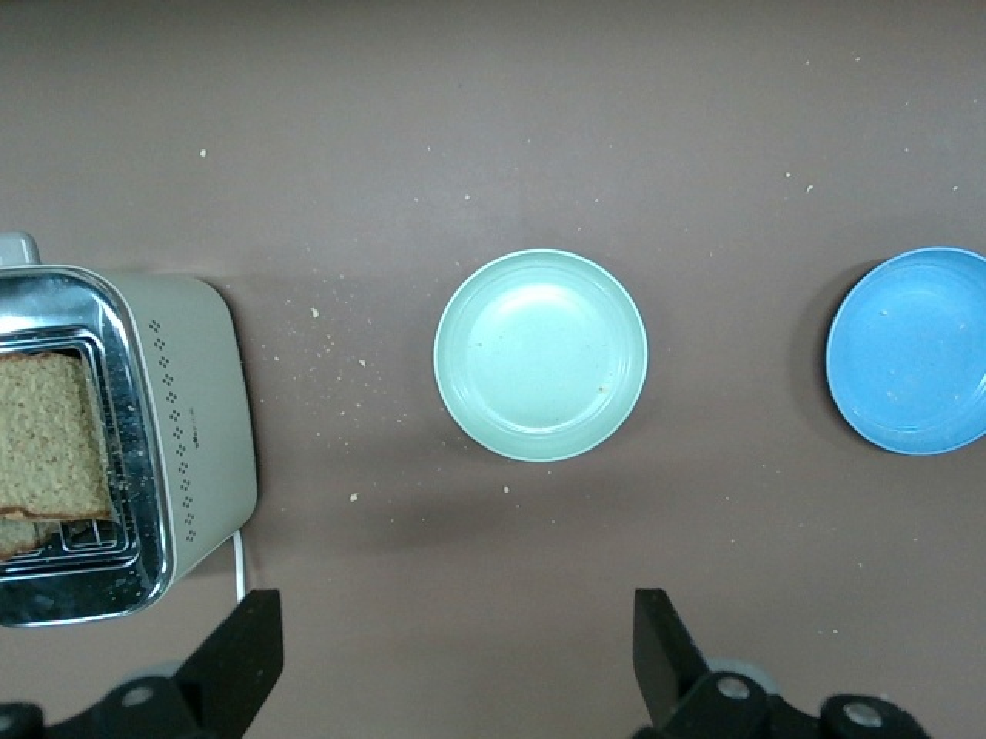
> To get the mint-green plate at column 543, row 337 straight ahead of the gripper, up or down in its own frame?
up
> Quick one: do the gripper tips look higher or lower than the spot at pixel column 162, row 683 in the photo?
higher
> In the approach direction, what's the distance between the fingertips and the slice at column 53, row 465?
8.7 inches
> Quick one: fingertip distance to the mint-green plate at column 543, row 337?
16.6 inches
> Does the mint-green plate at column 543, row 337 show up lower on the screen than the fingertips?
no
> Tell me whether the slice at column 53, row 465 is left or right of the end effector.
left
